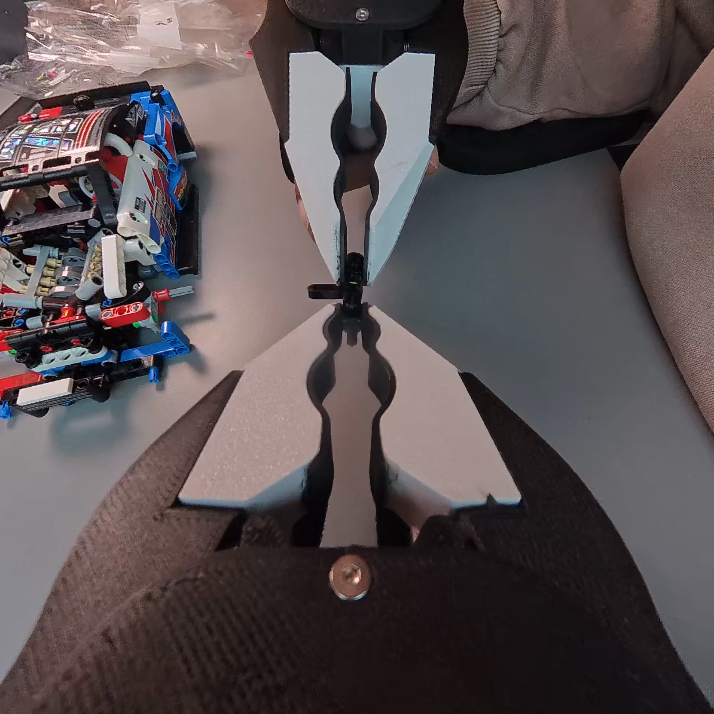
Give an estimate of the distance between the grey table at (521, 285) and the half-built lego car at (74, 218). 26.9 centimeters
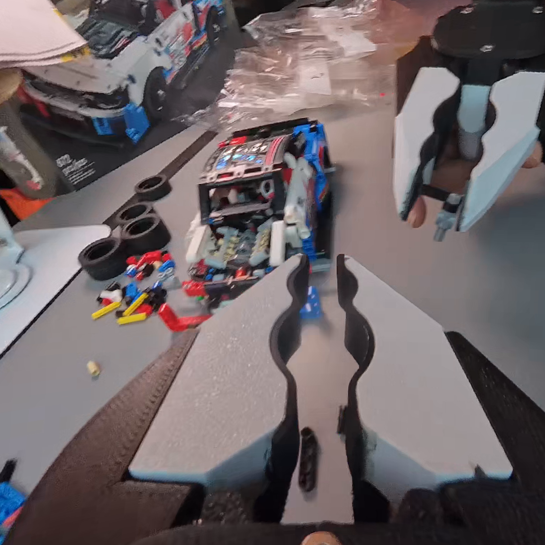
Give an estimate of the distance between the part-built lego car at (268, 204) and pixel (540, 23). 20.2 centimeters
